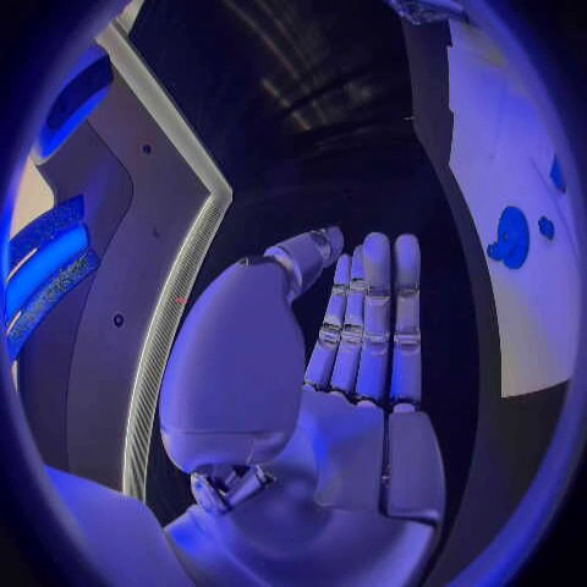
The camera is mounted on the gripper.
Q: I want to know how far the spot at 166,149 is from the camera. Measure in feet. No need to be exact. Write numbers in words.
A: Four feet
Q: What's the depth to the spot at 193,137 (feet)? No need to be exact. Write numbers in words.
A: Four feet
Q: In terms of depth, which comes first from the camera: the spot at 168,253 or the spot at 217,209?
A: The spot at 168,253
Q: Has the spot at 203,224 got more than 2 feet of space between it and the camera? (yes/no)
A: Yes
